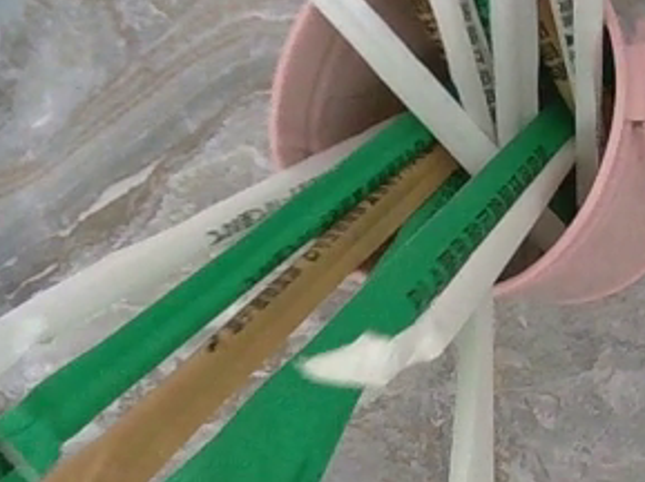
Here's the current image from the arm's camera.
<question>At what distance from the camera does the spot at column 23, row 257 appear (inches)?</question>
<answer>17.8</answer>
<question>At what distance from the camera does the spot at column 79, row 409 appear (inches)?</question>
<answer>6.6</answer>
<question>At what distance from the camera does the spot at column 608, row 449 appear (inches)?</question>
<answer>11.5</answer>
<question>At what distance from the camera does the spot at column 590, row 376 appear (inches)?</question>
<answer>11.8</answer>
<question>At what distance from the camera does the spot at column 543, row 85 appear (inches)?</question>
<answer>9.4</answer>
<question>At what distance from the camera does the spot at column 110, row 358 appear (inches)?</question>
<answer>6.8</answer>
